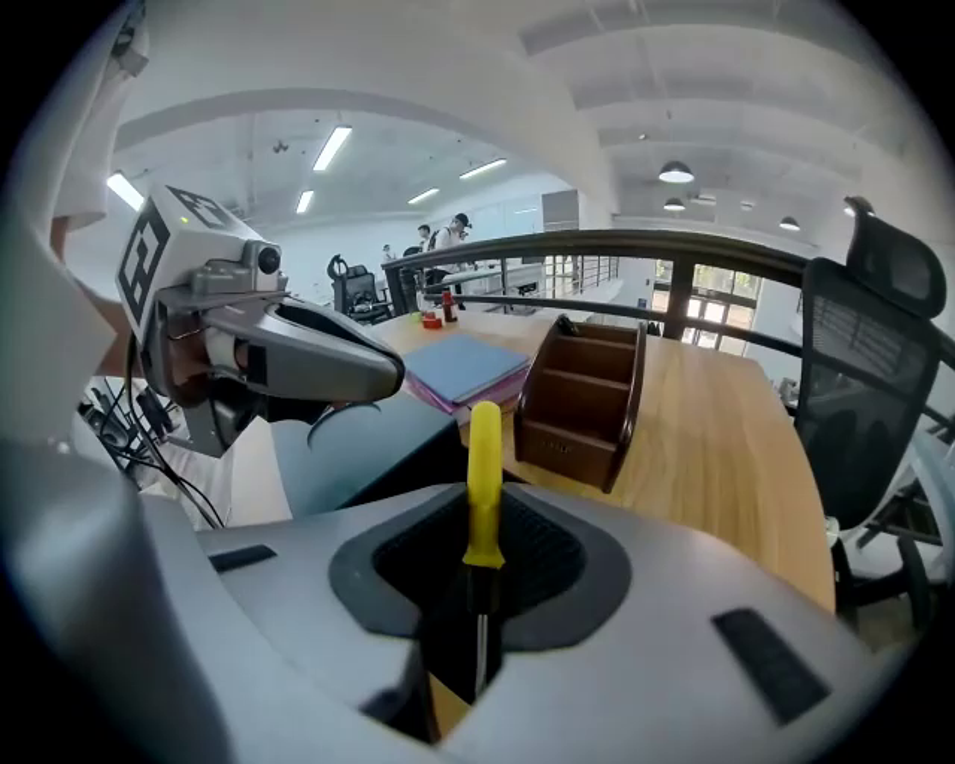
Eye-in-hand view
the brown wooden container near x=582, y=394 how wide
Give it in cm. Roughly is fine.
10 cm

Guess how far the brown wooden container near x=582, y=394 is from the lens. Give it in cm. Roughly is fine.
21 cm

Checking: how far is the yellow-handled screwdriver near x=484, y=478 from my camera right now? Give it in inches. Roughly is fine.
4 in

